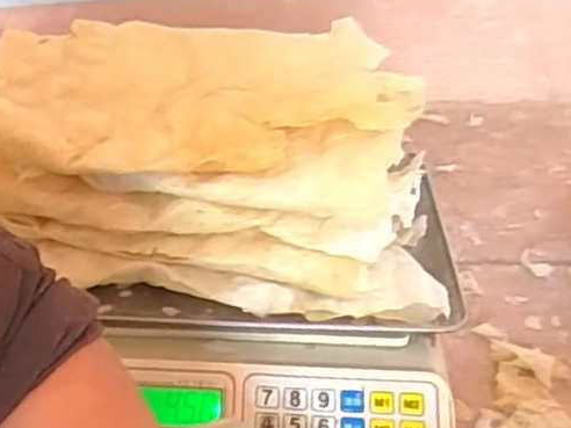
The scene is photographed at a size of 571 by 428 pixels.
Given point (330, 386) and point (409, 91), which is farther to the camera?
point (409, 91)

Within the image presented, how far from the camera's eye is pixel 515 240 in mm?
748

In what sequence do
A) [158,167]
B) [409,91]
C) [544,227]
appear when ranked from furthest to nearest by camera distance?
[544,227] → [409,91] → [158,167]

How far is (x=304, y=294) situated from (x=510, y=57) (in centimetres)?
51.8

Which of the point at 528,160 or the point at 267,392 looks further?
the point at 528,160

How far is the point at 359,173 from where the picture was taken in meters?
0.485

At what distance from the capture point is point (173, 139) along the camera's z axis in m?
0.481

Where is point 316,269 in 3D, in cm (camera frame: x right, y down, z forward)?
(1.8, 3.7, 50.0)

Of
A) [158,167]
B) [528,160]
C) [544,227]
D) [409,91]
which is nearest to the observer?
[158,167]

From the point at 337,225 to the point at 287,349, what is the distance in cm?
8.9

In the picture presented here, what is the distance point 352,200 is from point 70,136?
18.7cm

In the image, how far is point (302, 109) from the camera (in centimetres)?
50.6

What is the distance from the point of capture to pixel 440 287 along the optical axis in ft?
1.690

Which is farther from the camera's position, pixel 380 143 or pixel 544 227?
pixel 544 227

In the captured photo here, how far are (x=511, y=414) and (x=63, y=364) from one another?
0.402 meters

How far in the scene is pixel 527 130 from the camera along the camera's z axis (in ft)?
3.052

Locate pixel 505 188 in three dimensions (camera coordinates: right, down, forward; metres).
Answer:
(0.220, -0.023, 0.829)

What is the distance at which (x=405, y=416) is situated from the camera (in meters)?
0.476

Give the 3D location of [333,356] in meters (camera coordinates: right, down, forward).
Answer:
(0.030, 0.095, 0.503)

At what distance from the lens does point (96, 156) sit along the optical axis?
47.1 cm

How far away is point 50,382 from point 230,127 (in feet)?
0.880

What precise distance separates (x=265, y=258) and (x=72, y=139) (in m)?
0.149

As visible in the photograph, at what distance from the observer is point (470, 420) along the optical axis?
1.849 ft
